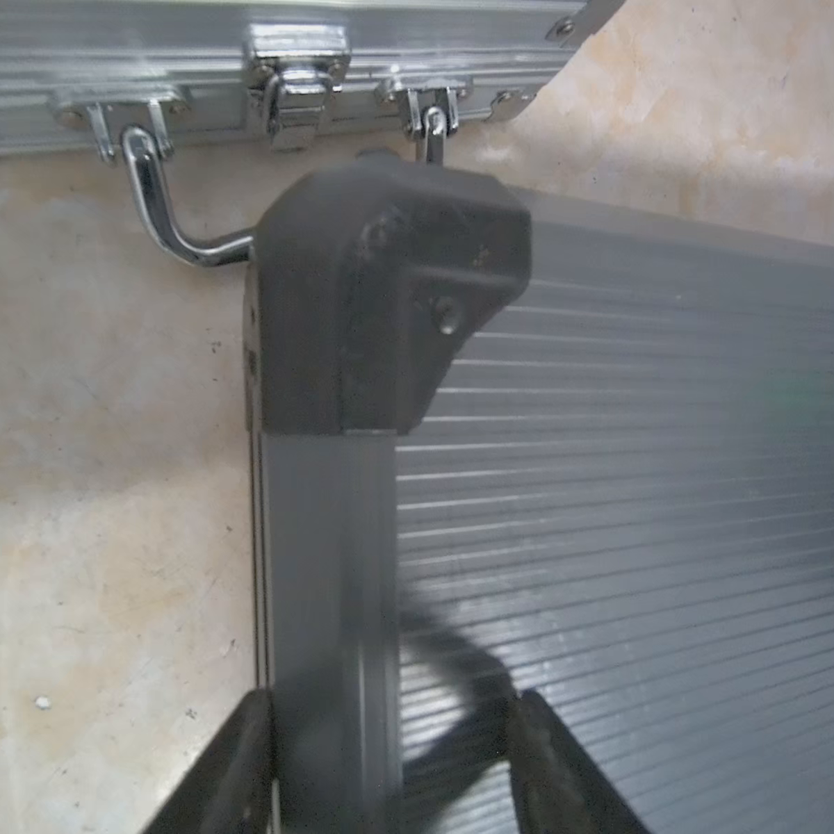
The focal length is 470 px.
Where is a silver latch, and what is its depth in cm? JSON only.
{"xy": [296, 56], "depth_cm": 12.3}
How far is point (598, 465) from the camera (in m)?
0.10
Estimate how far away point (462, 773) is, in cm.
8.2
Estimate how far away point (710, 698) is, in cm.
11.2
